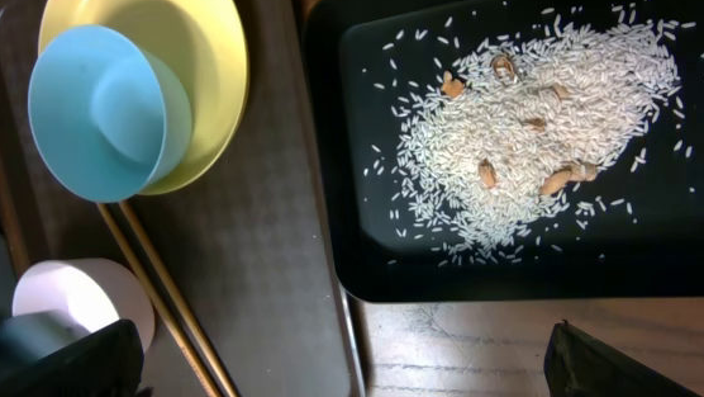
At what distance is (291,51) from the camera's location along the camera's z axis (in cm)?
28.5

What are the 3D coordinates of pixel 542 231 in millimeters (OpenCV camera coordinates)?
(120, 21, 263)

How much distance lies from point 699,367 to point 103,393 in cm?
32.4

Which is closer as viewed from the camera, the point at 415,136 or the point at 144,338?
the point at 415,136

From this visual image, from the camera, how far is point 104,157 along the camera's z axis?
325 mm

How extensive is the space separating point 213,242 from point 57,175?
0.401ft

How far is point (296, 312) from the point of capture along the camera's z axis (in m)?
0.32

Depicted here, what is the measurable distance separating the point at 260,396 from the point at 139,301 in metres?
0.13

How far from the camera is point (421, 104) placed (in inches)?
10.63

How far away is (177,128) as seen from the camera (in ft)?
0.92

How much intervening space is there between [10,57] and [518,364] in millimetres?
483

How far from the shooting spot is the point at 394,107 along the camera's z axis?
27.5cm

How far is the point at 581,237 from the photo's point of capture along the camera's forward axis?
0.848 ft

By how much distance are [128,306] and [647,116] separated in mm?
380

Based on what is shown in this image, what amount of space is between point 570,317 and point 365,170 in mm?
166

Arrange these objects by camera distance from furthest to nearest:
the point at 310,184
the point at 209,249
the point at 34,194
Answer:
the point at 34,194 → the point at 209,249 → the point at 310,184

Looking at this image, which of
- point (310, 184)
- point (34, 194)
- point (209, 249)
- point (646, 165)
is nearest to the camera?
point (646, 165)

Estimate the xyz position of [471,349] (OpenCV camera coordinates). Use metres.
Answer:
(0.084, 0.106, 0.289)

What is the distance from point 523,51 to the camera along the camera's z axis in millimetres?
250

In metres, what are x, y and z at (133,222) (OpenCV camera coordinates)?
(-0.185, 0.020, 0.339)

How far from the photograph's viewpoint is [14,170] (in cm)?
36.8

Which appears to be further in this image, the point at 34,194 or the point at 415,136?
the point at 34,194
